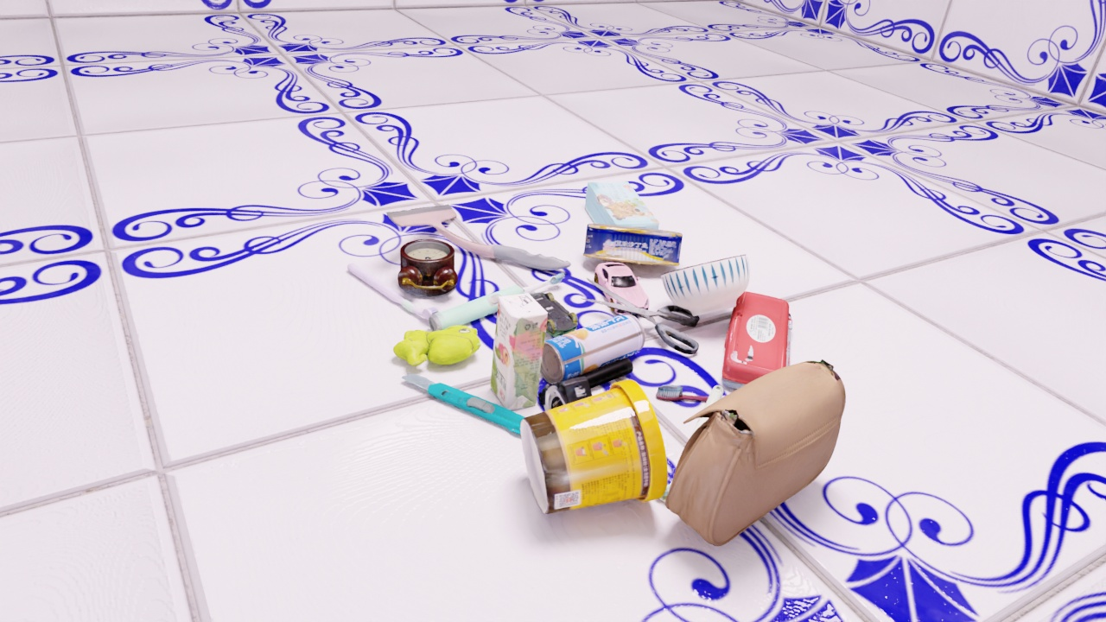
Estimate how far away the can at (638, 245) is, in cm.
119.4
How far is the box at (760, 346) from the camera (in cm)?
102.5
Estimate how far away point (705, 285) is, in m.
1.025
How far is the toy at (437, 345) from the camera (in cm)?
96.2
